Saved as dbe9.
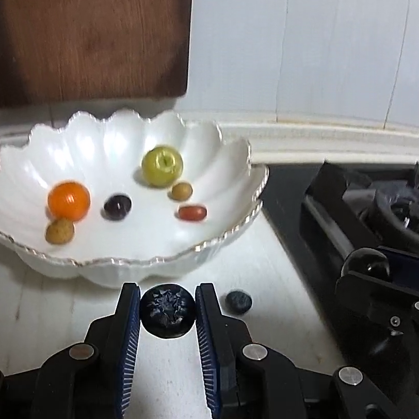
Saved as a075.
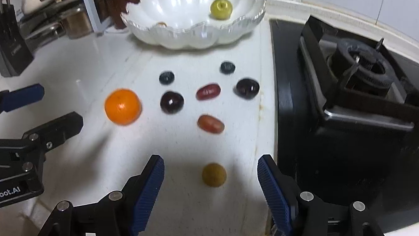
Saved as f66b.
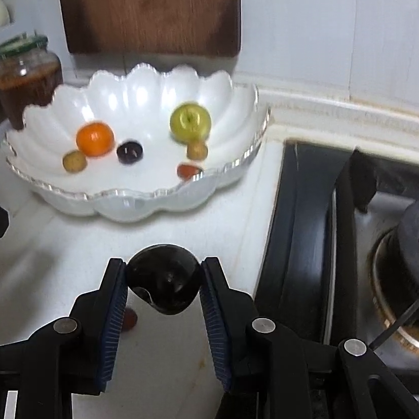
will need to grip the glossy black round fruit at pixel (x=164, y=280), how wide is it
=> roughly 2.8 cm
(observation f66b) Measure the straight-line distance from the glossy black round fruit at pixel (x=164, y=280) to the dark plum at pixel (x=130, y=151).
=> Roughly 24.4 cm.
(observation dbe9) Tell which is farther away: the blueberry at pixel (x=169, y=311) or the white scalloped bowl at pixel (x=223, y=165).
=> I think the white scalloped bowl.
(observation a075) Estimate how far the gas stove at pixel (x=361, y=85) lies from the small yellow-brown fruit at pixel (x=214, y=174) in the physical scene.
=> About 23.1 cm.
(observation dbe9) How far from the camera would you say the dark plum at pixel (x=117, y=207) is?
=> Close to 31.3 cm.
